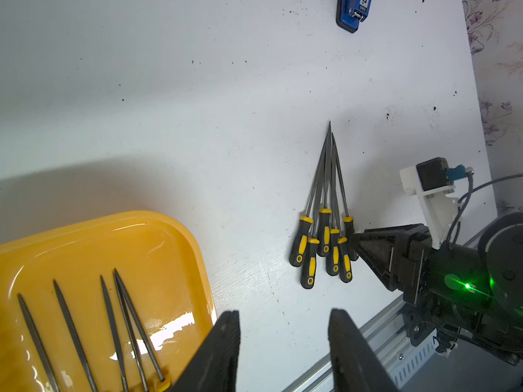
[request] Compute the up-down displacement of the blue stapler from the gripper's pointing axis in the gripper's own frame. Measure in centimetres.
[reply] Up 12.8 cm
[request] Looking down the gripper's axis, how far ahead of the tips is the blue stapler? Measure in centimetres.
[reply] 34.6 cm
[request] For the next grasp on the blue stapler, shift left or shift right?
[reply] Right
